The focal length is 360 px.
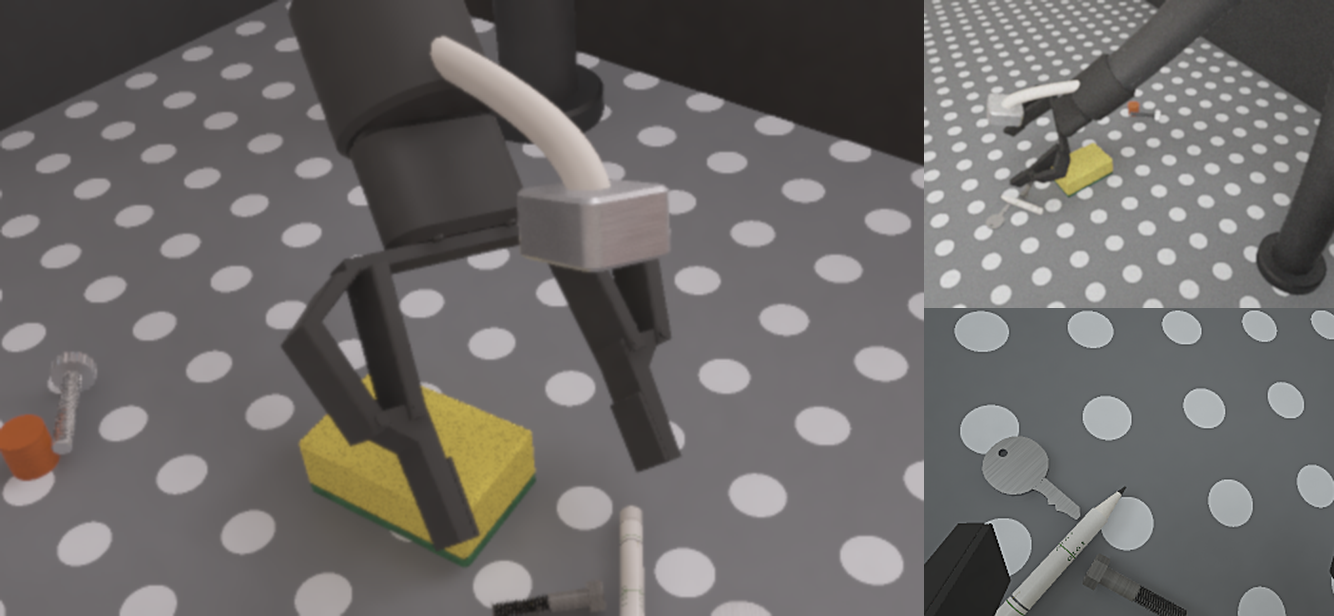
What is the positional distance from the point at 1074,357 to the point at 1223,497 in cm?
11.2

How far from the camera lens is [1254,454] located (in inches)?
7.84

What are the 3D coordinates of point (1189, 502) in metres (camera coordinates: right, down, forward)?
(0.032, 0.021, 0.185)

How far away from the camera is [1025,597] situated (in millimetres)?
153

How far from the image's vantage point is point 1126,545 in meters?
0.17

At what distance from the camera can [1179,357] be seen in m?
0.21

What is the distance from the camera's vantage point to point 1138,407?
198 mm

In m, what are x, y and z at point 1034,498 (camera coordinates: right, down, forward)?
(-0.043, 0.017, 0.175)

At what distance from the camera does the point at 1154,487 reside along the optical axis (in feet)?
0.60

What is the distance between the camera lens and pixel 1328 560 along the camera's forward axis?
185 mm

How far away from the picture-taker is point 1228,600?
0.17 meters

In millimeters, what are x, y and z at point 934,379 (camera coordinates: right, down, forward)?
(-92, -40, 187)

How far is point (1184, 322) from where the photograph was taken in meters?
0.22
